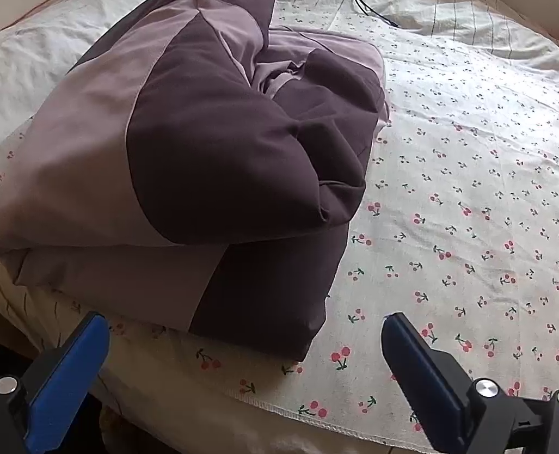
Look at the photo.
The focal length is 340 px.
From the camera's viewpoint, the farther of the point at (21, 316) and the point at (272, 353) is the point at (21, 316).
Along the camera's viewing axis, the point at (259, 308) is 20.1 cm out.
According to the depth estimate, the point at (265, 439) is 20.6 cm from the camera.
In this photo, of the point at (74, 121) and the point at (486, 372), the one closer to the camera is the point at (74, 121).
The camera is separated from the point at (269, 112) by 14.5 cm.
